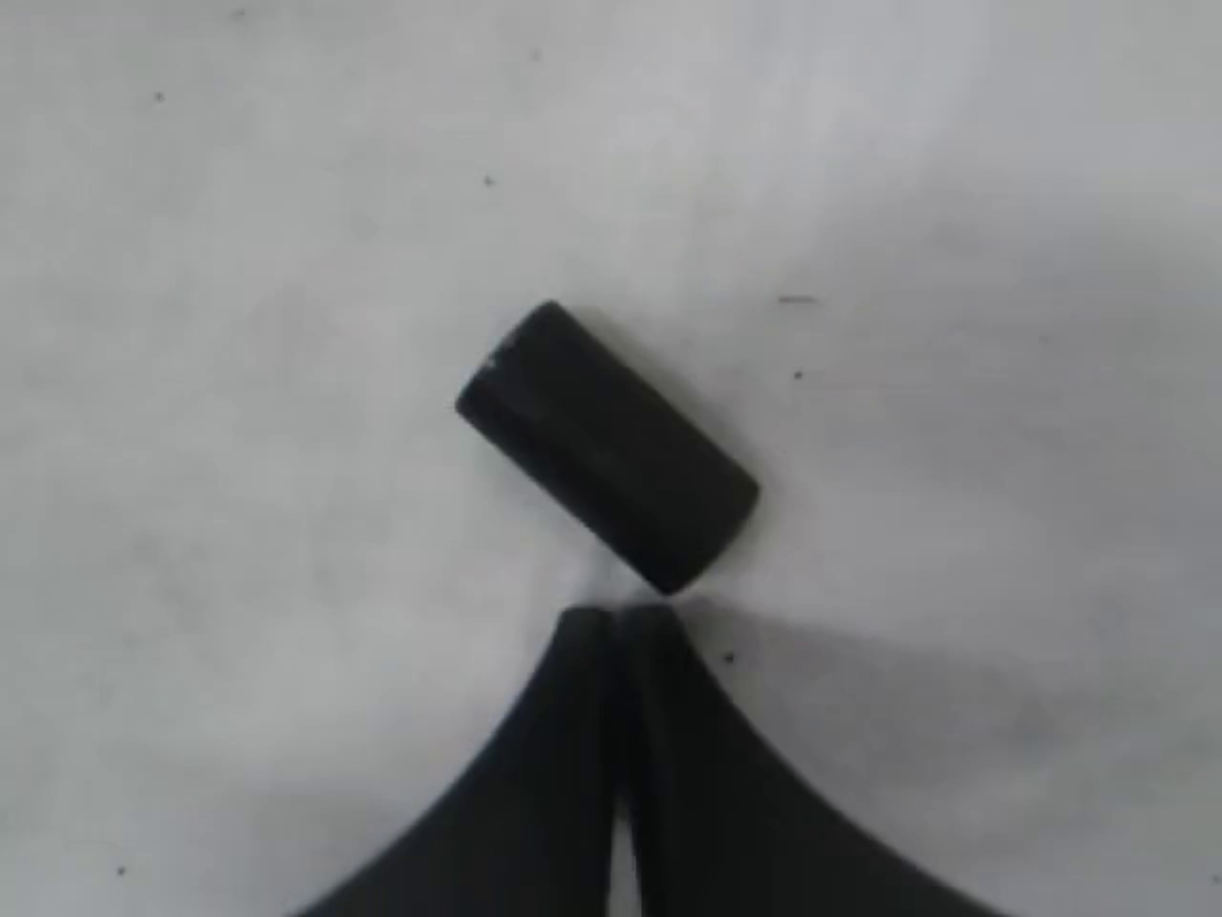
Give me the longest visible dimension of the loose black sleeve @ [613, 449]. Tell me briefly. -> Looks like 36 mm.
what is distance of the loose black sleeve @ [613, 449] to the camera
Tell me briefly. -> Its depth is about 111 mm.
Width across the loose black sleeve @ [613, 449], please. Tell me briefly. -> Around 18 mm, I'd say.
